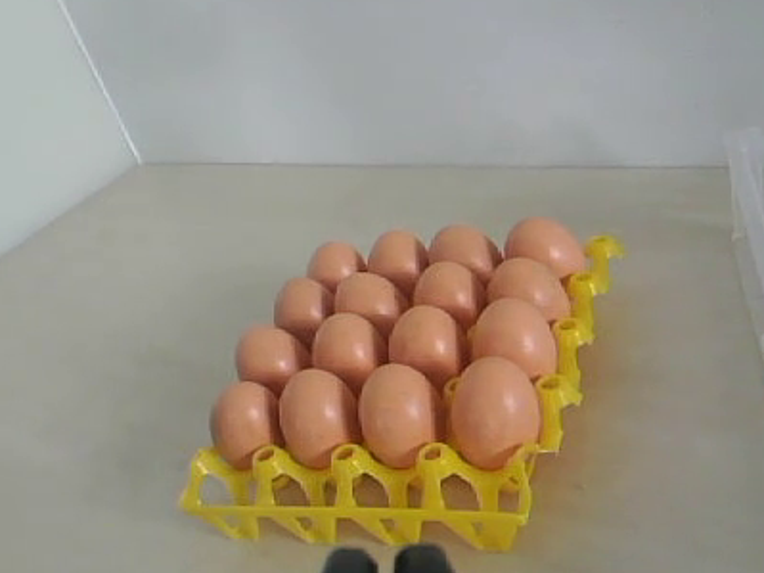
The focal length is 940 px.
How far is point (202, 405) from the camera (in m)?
0.649
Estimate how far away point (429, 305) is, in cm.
54.5
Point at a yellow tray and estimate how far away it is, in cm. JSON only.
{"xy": [477, 504], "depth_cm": 47.0}
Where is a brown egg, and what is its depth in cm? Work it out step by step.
Location: (494, 409)
Endpoints: (495, 357), (495, 468)
Apparent span = 468 - 357 = 111 px
Physical span: about 5.5 cm
Depth = focal length * physical span / apparent span = 940 * 5.5 / 111 = 46.6 cm
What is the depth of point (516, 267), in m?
0.539
